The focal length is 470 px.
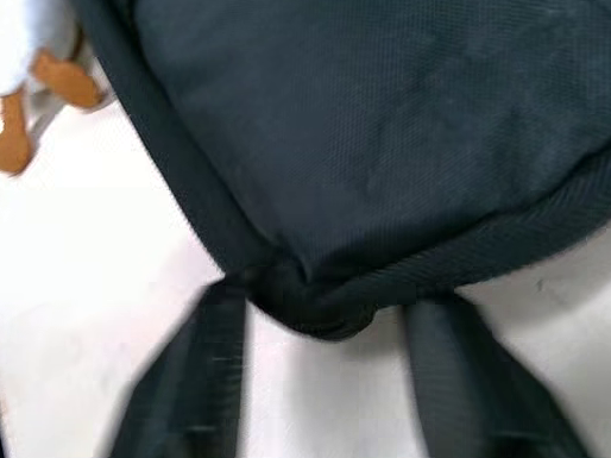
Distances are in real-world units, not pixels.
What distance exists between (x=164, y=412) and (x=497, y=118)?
0.08m

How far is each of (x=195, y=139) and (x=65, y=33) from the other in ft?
0.44

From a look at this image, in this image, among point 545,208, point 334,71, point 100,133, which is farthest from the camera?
point 100,133

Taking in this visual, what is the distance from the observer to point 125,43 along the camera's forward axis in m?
0.15

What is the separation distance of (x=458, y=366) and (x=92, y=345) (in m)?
0.14

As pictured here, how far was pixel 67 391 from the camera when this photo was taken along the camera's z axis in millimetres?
164

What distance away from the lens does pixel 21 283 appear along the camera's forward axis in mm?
198

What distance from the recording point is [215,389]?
0.07 m

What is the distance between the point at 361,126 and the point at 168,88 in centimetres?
7.5

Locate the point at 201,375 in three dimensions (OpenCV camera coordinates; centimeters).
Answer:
(-1.5, 2.1, 6.6)

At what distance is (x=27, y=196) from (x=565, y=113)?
228mm

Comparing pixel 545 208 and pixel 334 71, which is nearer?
pixel 545 208

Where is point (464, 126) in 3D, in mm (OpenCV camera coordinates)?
(30, -19, 90)

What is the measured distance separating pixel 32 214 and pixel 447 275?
0.674 feet

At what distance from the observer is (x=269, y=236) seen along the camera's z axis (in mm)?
104

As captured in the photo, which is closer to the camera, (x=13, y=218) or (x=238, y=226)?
(x=238, y=226)

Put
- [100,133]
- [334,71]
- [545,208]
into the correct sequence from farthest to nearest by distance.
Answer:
[100,133], [334,71], [545,208]

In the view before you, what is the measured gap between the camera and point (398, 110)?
0.10m

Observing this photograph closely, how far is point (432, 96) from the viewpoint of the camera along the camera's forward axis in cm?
9.5

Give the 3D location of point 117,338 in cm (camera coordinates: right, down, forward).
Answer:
(-6.8, 4.0, 16.4)

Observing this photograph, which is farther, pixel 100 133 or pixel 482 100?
pixel 100 133

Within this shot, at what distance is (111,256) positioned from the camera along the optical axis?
0.18 metres

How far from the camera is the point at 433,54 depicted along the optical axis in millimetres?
99
